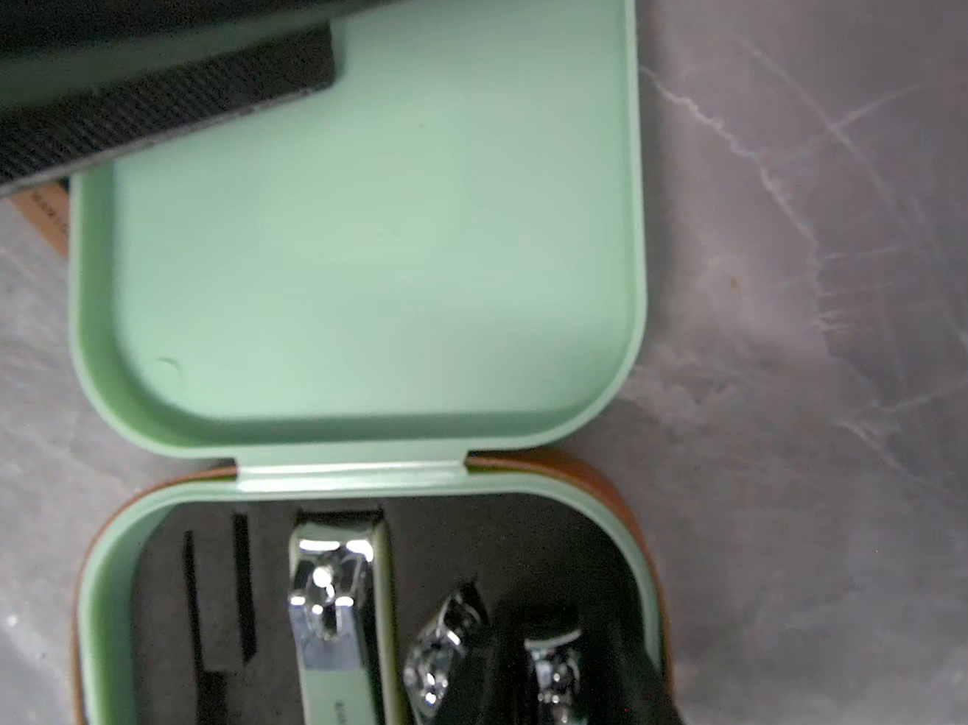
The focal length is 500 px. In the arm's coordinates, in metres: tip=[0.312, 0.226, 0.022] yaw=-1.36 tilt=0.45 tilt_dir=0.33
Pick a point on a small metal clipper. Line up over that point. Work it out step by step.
Small metal clipper: pixel (554, 674)
Going straight down, the gripper lands at: (532, 657)
Error right in the image ≈ 0.004 m
Error up in the image ≈ 0.000 m
Image right, in the arm's axes = (cos(yaw), sin(yaw)) = (cos(-1.36), sin(-1.36)) = (0.209, -0.978)
Image up, in the arm's axes = (-sin(yaw), cos(yaw)) = (0.978, 0.209)
Move = error right × image right + error up × image up = 0.004 × (0.209, -0.978) + 0.000 × (0.978, 0.209) = (0.001, -0.004) m
Goal = tip + move = (0.312, 0.226) + (0.001, -0.004) = (0.313, 0.222) m
Distance to move = √(0.001² + (-0.004)²) = 0.004 m
Already lined up (within 0.02 m)? 0.004 < 0.02, so yes
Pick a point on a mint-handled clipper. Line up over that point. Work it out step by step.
Mint-handled clipper: pixel (340, 666)
Going straight down, the gripper lands at: (532, 657)
Error right in the image ≈ -0.039 m
Error up in the image ≈ -0.004 m
Image right, in the arm's axes = (cos(yaw), sin(yaw)) = (cos(-1.36), sin(-1.36)) = (0.209, -0.978)
Image up, in the arm's axes = (-sin(yaw), cos(yaw)) = (0.978, 0.209)
Move = error right × image right + error up × image up = -0.039 × (0.209, -0.978) + (-0.004) × (0.978, 0.209) = (-0.012, 0.037) m
Goal = tip + move = (0.312, 0.226) + (-0.012, 0.037) = (0.300, 0.263) m
Distance to move = √((-0.012)² + 0.037²) = 0.039 m
Already lined up (within 0.02 m)? 0.039 ≥ 0.02, so no
